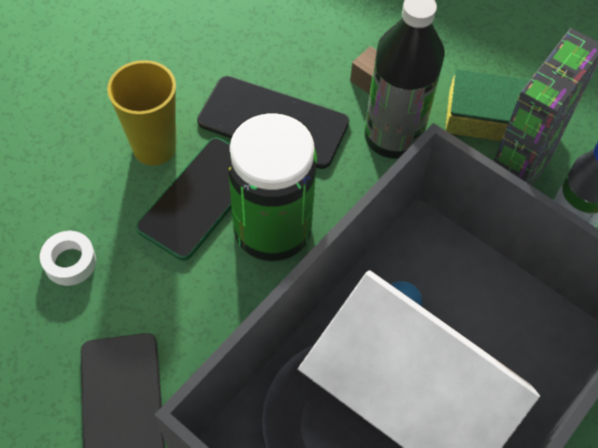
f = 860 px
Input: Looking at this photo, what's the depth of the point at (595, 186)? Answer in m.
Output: 0.808
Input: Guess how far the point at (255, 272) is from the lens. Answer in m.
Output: 0.879
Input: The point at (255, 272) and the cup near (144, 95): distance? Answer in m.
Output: 0.225
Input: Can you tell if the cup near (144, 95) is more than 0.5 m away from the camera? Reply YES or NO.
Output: YES
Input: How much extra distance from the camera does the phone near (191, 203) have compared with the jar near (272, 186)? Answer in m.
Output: 0.147
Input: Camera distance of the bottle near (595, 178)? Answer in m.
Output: 0.804
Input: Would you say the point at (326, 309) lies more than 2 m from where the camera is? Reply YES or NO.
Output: NO
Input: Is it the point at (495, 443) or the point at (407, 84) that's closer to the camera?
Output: point at (495, 443)
